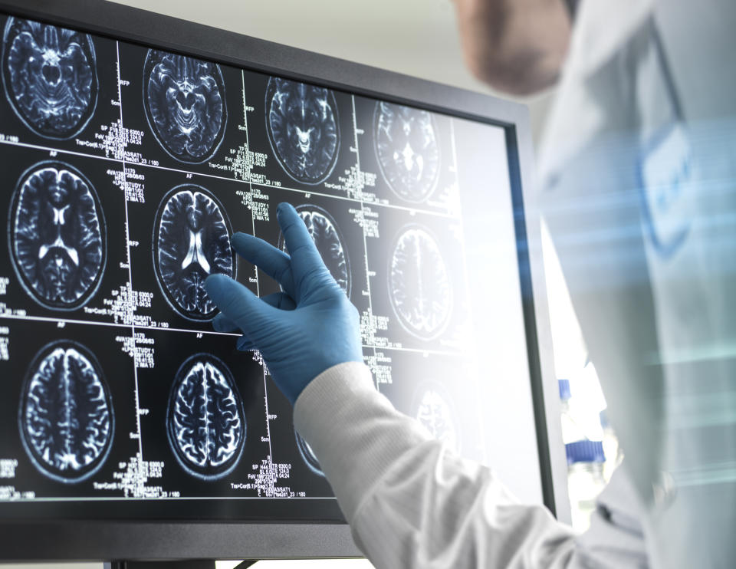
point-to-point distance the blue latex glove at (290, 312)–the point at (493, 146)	0.45 m
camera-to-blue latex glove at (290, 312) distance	1.33 m
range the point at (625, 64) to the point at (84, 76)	0.63 m
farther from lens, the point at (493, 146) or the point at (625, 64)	The point at (493, 146)
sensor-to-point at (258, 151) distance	1.43 m
